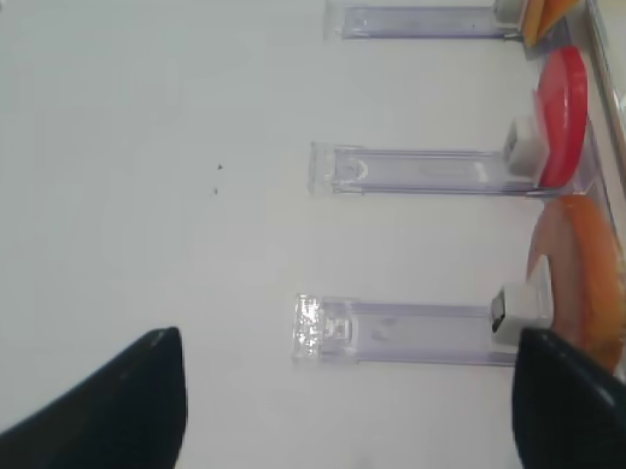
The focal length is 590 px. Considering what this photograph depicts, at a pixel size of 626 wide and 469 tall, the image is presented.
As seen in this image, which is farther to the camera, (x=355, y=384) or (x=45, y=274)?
(x=45, y=274)

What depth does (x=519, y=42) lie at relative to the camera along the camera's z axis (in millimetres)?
439

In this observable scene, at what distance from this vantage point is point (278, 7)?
0.49m

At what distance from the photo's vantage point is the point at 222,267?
36.0 cm

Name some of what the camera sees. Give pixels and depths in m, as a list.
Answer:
- tomato slice [562, 115]: 0.318 m

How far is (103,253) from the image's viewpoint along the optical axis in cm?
37.3

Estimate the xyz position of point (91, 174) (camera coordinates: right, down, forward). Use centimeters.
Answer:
(-14.9, -4.1, 40.8)

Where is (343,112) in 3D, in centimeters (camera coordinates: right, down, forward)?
(2.2, -8.7, 41.9)

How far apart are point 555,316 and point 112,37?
1.305ft

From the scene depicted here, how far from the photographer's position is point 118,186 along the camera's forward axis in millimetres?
400

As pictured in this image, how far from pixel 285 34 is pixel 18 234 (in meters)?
0.24

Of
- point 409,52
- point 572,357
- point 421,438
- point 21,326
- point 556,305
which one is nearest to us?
point 572,357

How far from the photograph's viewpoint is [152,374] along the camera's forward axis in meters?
0.10

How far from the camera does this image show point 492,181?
0.38 m

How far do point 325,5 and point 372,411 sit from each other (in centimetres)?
33.2

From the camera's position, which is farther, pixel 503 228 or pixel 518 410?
pixel 503 228

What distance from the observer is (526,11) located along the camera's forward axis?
0.42m
